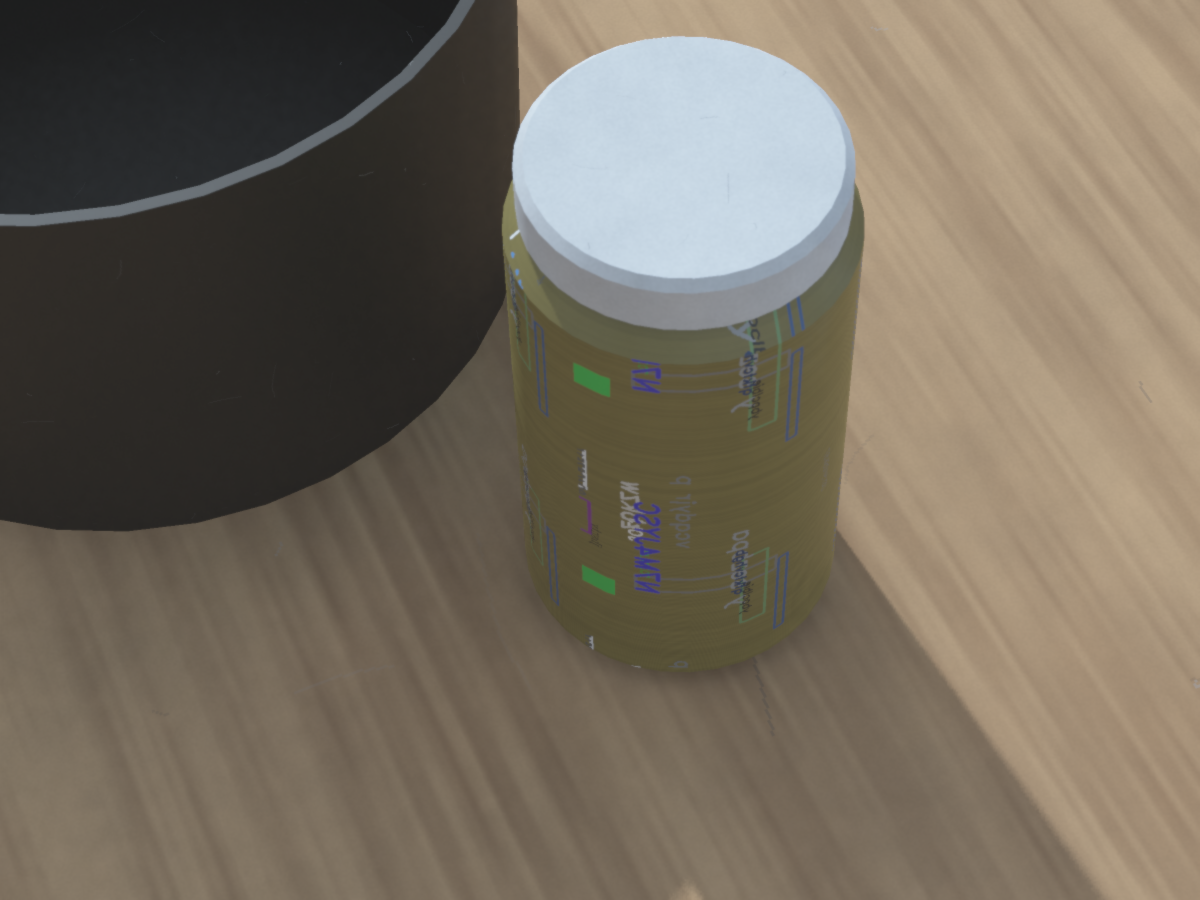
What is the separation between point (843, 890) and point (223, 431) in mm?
174

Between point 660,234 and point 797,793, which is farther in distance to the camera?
point 797,793

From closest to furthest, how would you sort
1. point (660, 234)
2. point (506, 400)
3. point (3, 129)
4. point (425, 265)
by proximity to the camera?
point (660, 234) < point (425, 265) < point (506, 400) < point (3, 129)

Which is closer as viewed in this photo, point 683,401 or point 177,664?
point 683,401

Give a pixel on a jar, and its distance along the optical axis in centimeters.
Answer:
[682, 346], 50.7 centimeters

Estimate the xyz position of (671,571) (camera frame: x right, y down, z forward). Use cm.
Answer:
(1.5, 2.6, 56.7)

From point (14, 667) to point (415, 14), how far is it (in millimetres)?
217

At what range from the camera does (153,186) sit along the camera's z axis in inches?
27.20

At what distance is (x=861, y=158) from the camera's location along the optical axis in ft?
2.289

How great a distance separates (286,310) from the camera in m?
0.583

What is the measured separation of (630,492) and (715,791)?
82 mm

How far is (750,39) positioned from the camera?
0.724 metres

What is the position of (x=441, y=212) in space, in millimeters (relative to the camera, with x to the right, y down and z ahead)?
(-36, -54, 604)

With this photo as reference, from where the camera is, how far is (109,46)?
721mm

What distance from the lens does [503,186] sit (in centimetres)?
64.1

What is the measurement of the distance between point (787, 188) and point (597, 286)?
0.136 feet

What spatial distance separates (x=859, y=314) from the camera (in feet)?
2.189

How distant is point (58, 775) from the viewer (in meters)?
0.595
